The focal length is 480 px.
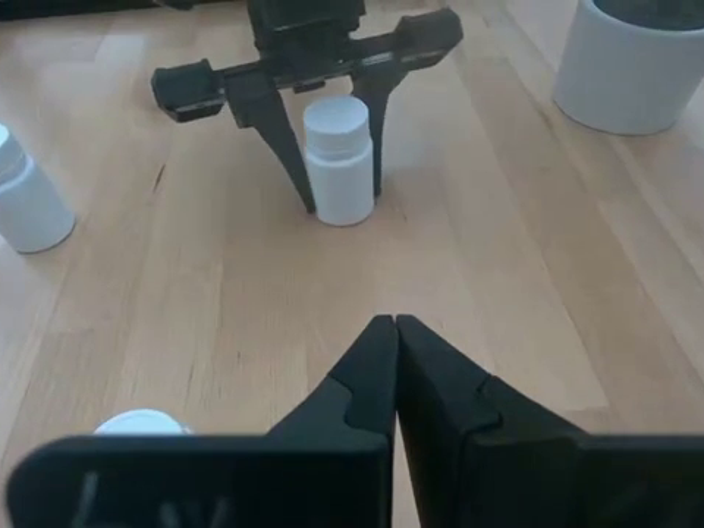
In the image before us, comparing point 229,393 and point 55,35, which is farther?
point 55,35

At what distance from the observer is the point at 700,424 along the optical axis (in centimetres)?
21.2

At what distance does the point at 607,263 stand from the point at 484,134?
132 millimetres

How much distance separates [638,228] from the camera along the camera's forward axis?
286mm

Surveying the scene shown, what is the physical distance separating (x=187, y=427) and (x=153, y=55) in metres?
0.369

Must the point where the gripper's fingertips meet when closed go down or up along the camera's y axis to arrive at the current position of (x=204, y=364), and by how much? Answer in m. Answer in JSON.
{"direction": "down", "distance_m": 0.033}

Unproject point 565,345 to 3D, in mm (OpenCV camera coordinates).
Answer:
(108, 41, 239)

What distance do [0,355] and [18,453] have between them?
0.195ft

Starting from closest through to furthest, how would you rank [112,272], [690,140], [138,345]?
[138,345] → [112,272] → [690,140]

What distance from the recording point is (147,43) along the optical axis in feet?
1.503

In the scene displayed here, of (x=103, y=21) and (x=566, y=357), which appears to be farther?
(x=103, y=21)

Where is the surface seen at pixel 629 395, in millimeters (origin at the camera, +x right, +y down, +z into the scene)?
(131, 62, 222)

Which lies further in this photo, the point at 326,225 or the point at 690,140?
the point at 690,140

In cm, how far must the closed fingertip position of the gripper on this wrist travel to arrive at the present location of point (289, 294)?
16.3

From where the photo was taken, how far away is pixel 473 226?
0.292 metres

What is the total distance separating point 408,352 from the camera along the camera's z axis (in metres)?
0.084

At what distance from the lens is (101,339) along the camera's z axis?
25.1cm

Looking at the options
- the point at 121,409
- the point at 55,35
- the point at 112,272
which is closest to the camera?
the point at 121,409

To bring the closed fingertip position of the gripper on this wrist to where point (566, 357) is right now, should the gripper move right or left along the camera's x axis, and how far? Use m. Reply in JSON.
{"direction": "right", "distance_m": 0.096}

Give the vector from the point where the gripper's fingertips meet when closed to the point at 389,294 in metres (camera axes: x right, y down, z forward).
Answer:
(0.010, -0.002, 0.154)

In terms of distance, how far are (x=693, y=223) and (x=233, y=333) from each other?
279 millimetres

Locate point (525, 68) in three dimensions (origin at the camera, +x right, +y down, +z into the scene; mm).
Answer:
(148, -167, 403)

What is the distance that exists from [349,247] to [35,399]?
18.0 centimetres

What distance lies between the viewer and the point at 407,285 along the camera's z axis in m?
0.267

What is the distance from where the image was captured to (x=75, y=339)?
252 millimetres

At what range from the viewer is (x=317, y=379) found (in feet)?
0.765

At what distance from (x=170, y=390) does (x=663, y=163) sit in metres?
0.340
